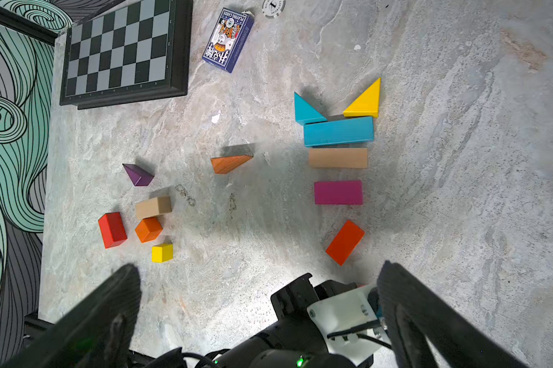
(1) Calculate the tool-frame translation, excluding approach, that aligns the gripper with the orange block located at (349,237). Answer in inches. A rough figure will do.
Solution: right by 5; down by 6
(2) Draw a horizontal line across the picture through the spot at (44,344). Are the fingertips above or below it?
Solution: above
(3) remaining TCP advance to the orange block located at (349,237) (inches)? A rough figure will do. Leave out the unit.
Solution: 7
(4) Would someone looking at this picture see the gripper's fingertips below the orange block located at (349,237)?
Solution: yes
